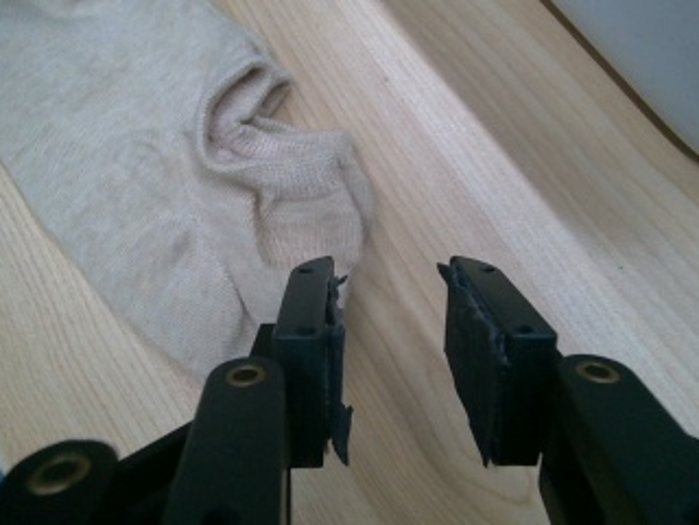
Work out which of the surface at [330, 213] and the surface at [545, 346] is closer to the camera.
The surface at [545, 346]
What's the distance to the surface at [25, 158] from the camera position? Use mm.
Approx. 153mm
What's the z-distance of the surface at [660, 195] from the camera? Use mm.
Approx. 147mm
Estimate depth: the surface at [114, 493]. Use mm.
Approx. 55mm
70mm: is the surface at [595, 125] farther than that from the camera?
Yes
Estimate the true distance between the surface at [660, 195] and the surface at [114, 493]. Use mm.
Approx. 162mm
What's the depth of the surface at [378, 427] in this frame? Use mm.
Approx. 134mm
